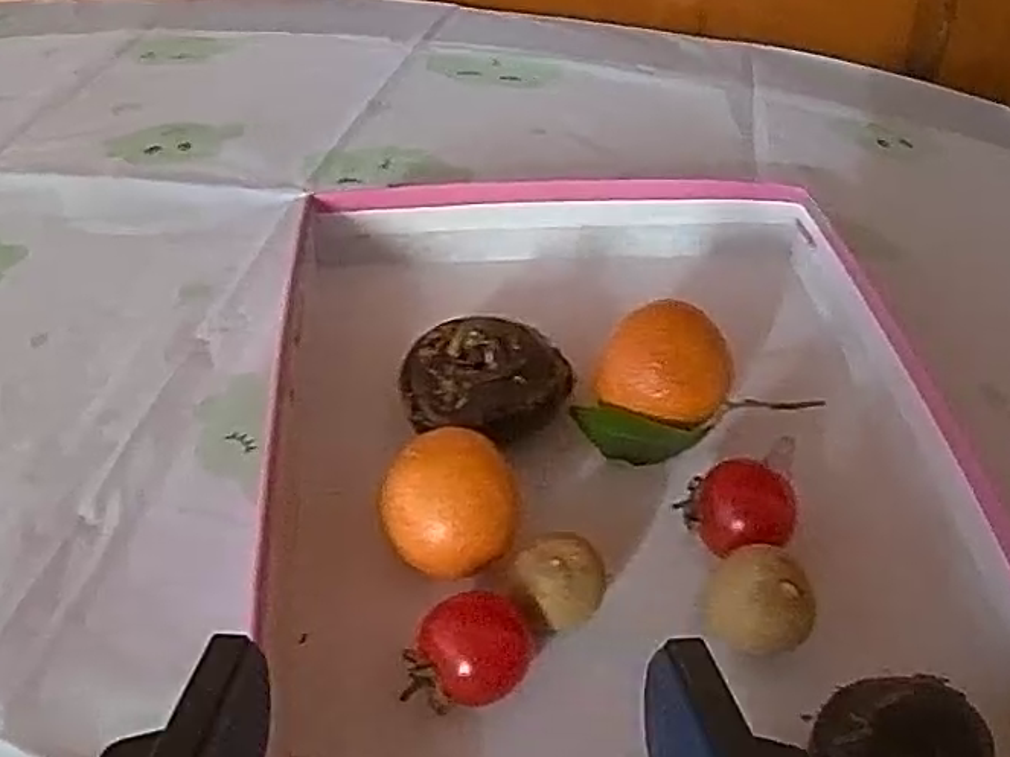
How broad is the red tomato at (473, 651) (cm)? 2.6 cm
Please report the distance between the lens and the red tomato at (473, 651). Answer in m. 0.203 m
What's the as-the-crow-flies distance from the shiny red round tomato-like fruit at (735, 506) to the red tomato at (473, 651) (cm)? 8.0 cm
